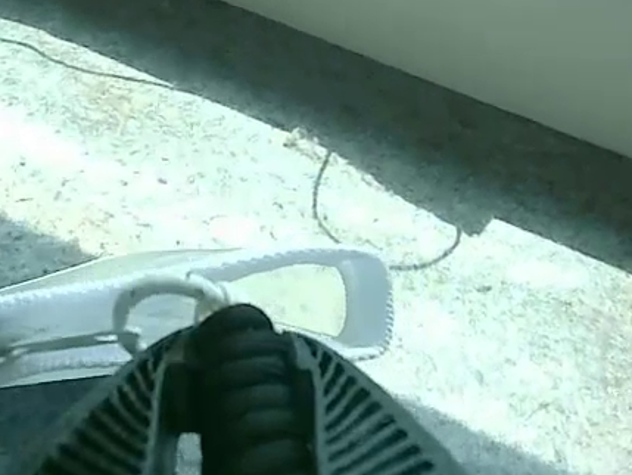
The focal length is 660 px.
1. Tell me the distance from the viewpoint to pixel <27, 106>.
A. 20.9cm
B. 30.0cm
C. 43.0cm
C. 43.0cm
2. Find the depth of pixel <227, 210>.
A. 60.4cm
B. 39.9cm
B. 39.9cm
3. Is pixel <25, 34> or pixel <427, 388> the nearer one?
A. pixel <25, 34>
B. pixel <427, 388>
B. pixel <427, 388>
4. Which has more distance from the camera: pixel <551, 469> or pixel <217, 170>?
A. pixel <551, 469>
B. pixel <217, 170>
B. pixel <217, 170>
